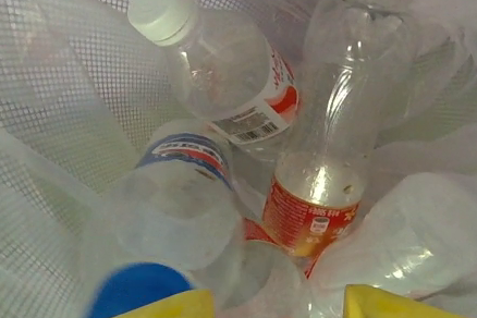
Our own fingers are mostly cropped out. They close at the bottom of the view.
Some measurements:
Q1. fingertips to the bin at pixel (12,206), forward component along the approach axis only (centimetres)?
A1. About 9.0 centimetres.

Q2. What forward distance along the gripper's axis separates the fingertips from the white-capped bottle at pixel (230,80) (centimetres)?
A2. About 13.3 centimetres.

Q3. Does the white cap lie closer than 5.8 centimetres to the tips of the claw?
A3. no

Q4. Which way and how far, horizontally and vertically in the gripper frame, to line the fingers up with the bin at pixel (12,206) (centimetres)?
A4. It's 11.8 centimetres left and 3.4 centimetres down in the gripper's frame.

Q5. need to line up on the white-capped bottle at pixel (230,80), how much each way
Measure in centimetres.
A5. About 2.2 centimetres left and 1.2 centimetres up.

